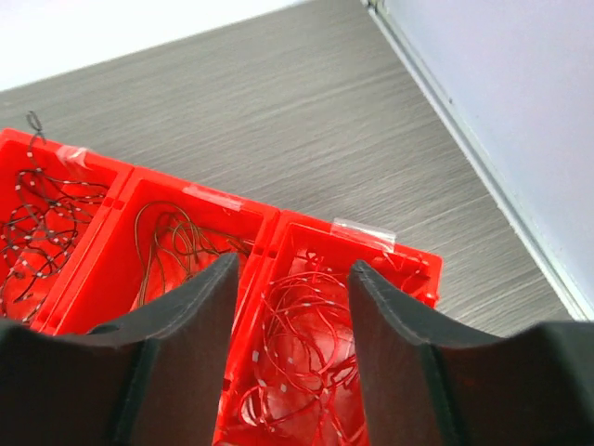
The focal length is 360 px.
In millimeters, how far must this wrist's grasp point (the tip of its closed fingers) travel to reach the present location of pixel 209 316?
53

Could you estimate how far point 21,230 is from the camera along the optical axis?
1.058 feet

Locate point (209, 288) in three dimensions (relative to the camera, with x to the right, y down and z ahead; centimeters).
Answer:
(-2.6, 1.9, 10.6)

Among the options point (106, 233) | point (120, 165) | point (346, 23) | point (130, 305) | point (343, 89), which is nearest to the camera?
point (106, 233)

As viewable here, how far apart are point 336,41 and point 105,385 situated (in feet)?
1.512

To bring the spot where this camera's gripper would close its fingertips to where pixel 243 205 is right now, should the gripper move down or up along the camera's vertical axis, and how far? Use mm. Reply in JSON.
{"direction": "up", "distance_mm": 30}

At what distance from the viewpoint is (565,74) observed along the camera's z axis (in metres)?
0.296

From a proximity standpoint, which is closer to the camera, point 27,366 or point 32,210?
point 27,366

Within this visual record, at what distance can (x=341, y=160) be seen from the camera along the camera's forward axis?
0.372m

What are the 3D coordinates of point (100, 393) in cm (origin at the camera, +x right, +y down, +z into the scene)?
(-2.9, 2.5, 5.3)

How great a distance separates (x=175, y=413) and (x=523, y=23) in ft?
1.288

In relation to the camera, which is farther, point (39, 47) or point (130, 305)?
point (39, 47)

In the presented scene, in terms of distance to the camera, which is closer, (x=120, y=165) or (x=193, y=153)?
(x=120, y=165)

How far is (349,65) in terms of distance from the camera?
422 mm

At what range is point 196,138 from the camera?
384 millimetres

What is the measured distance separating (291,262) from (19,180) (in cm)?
24.3

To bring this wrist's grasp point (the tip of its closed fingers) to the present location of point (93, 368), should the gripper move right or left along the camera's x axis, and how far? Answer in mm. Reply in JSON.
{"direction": "left", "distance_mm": 25}

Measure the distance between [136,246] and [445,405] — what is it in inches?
11.03

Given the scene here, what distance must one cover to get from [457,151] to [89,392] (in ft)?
1.282

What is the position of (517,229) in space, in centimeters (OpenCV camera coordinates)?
(21.1, 0.6, 34.8)

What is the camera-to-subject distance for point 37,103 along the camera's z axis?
1.329 ft

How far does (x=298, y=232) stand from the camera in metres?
0.269

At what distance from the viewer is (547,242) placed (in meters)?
0.340

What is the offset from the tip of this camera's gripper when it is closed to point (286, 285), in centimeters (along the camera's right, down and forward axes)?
(-0.7, 3.5, 15.9)

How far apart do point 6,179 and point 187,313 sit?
12.04 inches

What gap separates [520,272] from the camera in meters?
0.327

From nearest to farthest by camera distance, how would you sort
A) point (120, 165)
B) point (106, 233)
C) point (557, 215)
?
point (106, 233) < point (120, 165) < point (557, 215)
